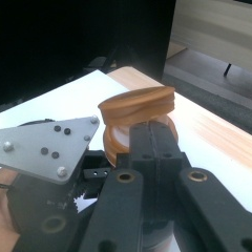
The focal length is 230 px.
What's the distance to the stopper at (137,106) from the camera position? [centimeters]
12.7

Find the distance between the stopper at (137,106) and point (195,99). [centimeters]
159.3

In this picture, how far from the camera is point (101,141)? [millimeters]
426

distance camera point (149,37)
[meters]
1.417

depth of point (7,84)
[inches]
52.0

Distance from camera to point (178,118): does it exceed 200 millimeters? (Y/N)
Y

